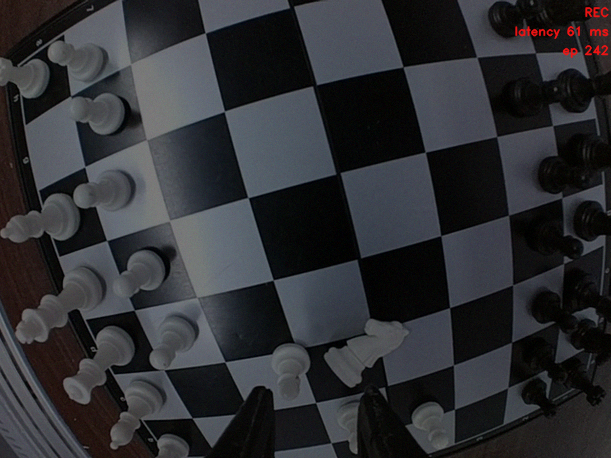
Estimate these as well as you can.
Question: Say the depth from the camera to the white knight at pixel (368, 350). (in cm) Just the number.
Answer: 11.3

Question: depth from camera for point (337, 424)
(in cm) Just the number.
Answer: 13.5

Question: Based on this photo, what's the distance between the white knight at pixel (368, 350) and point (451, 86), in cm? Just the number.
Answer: 10.2

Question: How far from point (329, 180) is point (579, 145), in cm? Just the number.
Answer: 11.2

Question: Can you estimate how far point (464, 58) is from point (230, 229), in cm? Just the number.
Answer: 10.8

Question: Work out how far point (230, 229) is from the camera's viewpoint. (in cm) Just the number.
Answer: 11.4

